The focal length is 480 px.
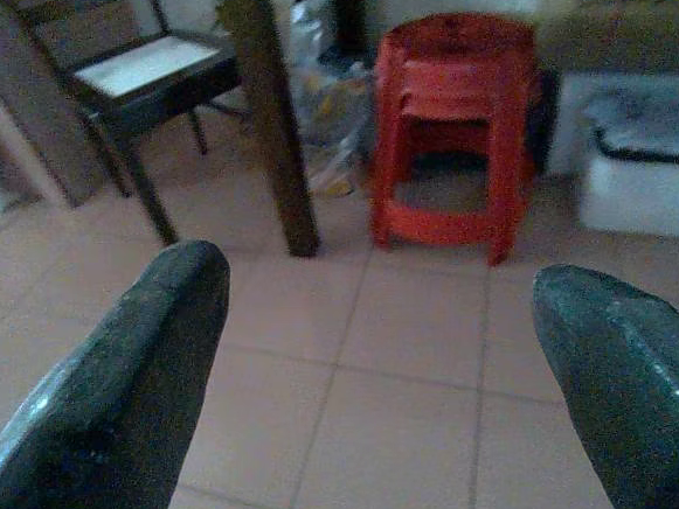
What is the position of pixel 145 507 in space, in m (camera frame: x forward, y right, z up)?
(0.068, -0.028, -0.036)

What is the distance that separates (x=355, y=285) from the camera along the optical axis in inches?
41.82

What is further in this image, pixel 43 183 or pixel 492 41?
pixel 43 183

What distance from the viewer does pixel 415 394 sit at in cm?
87.5

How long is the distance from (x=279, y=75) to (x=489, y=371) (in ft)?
2.183

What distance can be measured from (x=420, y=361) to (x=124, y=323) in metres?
0.892

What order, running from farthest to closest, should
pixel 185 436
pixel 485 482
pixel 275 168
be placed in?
pixel 275 168 > pixel 485 482 > pixel 185 436

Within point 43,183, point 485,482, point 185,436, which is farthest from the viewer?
point 43,183

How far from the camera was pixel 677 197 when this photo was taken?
3.163 ft

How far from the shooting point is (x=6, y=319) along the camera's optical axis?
1106 millimetres

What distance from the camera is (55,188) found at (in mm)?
1341

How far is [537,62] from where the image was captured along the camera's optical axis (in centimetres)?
89.1

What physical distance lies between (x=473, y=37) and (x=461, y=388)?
65.1 cm

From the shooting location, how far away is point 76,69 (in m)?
1.079

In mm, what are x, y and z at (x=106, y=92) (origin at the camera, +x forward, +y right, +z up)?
(959, -472, 329)

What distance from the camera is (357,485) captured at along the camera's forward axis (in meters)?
0.784

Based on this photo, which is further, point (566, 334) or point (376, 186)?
point (376, 186)

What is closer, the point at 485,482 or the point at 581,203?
the point at 485,482

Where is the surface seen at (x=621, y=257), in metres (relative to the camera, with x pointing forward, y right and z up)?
(1.029, 0.623, -0.007)

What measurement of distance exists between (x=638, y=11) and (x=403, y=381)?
0.907m

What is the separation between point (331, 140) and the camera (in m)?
1.203

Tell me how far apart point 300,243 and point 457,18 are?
1.909ft

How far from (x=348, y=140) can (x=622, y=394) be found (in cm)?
116.9
